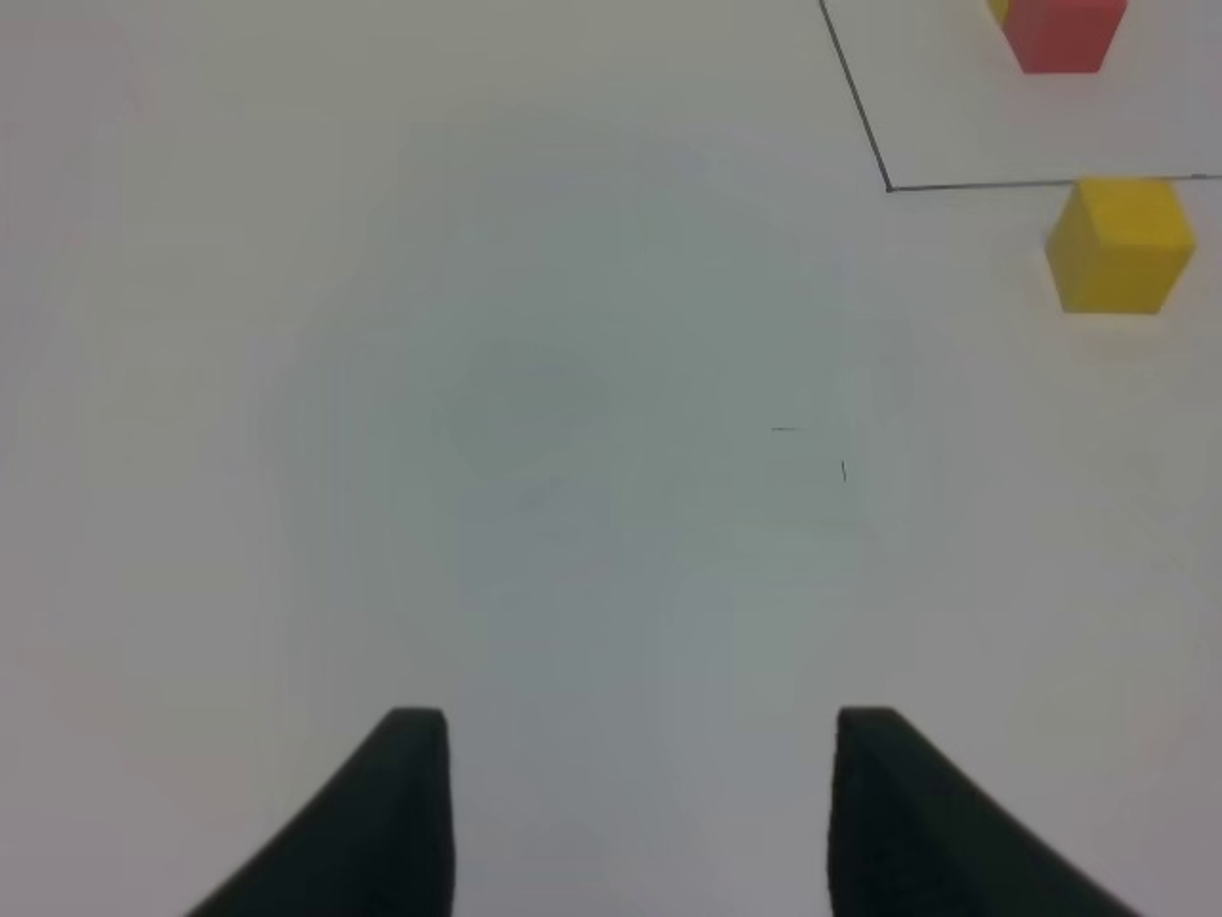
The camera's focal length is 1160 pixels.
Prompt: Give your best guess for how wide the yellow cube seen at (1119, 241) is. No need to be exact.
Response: 5 centimetres

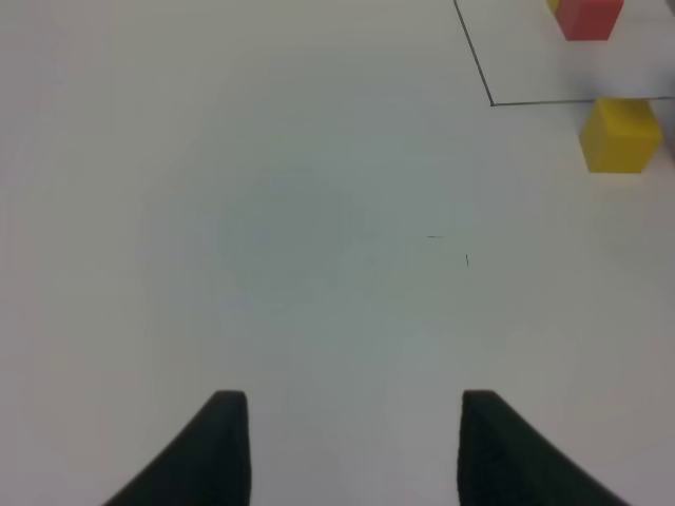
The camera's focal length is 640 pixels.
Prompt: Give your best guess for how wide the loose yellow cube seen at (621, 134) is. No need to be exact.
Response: 5 centimetres

